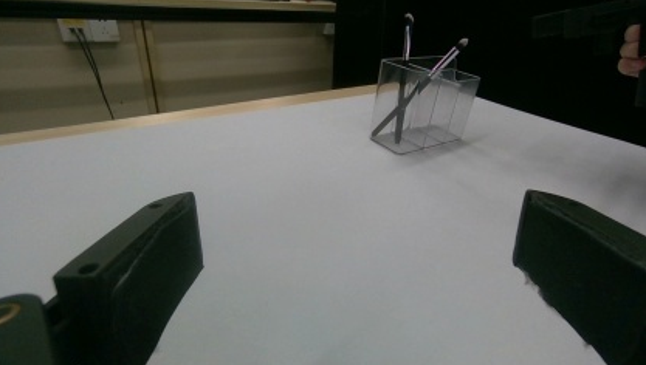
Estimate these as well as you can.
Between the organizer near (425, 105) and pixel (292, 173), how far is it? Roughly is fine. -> 174 millimetres
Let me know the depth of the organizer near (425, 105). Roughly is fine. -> 386 millimetres
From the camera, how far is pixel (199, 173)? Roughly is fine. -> 330 millimetres
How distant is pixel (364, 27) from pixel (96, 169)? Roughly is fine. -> 1195 millimetres
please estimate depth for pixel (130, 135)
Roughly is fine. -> 388 millimetres
